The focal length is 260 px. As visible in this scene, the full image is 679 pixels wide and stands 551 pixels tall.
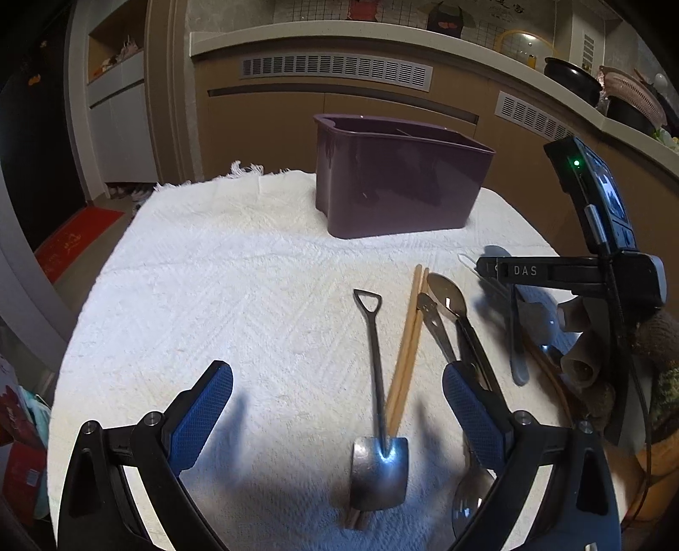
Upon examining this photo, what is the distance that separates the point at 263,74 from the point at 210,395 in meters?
0.885

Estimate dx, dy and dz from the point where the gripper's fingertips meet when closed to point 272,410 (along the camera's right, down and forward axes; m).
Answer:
(-0.037, 0.034, 0.004)

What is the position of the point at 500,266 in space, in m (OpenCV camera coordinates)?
(0.116, -0.016, 0.161)

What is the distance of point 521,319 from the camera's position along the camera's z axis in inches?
7.47

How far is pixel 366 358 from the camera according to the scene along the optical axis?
164mm

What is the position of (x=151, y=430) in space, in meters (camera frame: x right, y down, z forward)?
(-0.058, 0.044, 0.057)

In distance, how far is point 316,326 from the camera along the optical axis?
17.8 cm

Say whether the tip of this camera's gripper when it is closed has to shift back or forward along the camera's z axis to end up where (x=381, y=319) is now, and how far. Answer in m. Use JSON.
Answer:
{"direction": "forward", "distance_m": 0.056}

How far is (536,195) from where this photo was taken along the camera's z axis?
0.614 m

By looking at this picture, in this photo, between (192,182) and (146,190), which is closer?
(192,182)

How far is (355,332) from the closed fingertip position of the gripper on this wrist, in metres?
0.048

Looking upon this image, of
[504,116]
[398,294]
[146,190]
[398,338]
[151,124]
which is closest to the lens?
[398,338]

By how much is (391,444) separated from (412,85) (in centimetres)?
77.4

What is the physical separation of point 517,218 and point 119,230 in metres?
1.715

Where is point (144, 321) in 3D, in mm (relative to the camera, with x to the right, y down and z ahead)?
(-149, 26, 161)

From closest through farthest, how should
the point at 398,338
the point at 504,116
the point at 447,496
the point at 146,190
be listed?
the point at 447,496 < the point at 398,338 < the point at 504,116 < the point at 146,190

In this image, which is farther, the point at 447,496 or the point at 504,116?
the point at 504,116

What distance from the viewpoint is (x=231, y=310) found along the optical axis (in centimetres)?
17.8

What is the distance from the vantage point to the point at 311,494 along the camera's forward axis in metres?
0.102

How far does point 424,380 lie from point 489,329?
8.0 centimetres

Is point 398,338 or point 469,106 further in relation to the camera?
point 469,106

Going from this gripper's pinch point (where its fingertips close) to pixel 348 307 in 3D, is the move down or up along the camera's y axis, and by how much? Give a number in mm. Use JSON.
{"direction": "up", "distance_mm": 21}

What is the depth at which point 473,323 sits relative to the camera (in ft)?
0.627

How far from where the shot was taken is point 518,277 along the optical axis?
0.146 meters

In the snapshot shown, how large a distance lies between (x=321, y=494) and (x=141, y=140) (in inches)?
67.43

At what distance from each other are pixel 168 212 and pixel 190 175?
75.4 centimetres

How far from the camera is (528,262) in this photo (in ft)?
0.447
